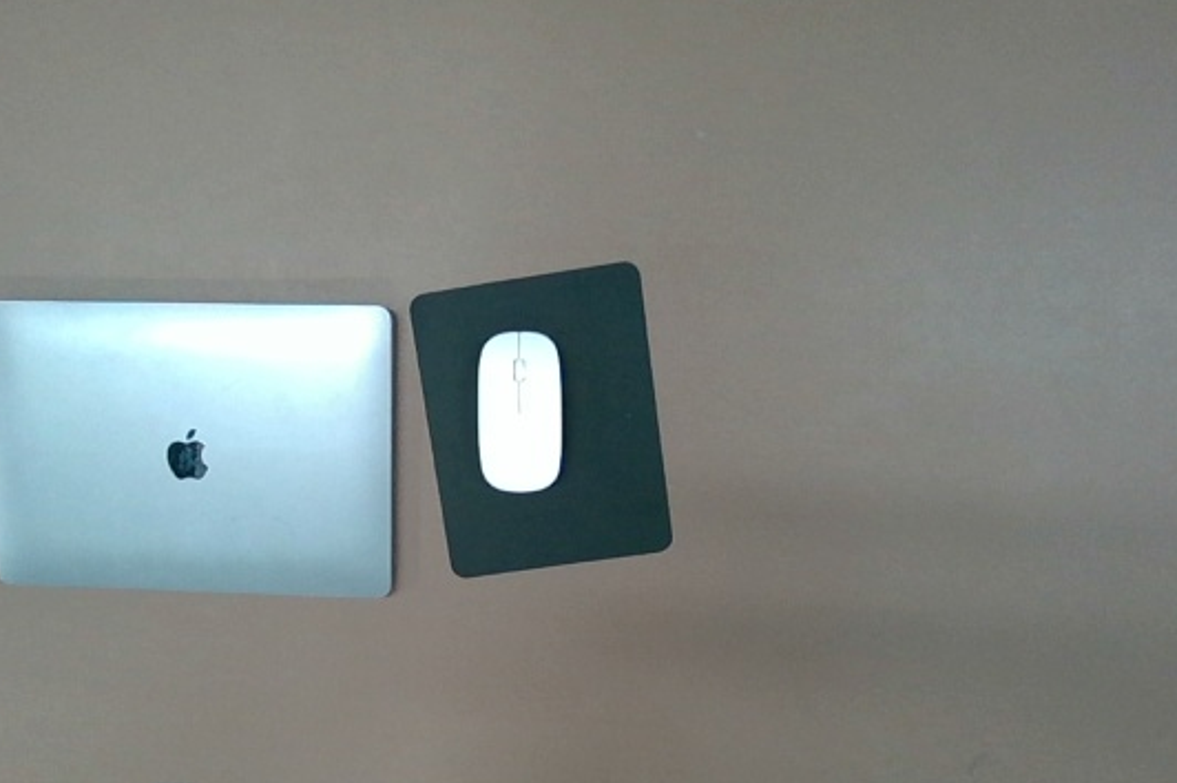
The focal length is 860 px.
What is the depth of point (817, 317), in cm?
60.3
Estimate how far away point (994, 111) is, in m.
0.576
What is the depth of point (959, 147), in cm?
58.1
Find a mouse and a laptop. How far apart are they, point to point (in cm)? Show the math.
Mouse: at (518, 377), depth ≈ 59.7 cm
Laptop: at (178, 445), depth ≈ 62.7 cm
Gap in the image plane ≈ 25.3 cm
Depth gap = 62.7 − 59.7 = 3.0 cm
Straight-line distance = √(gap in the image plane² + depth gap²) = √(25.3² + 3.0²) = 25.5 cm
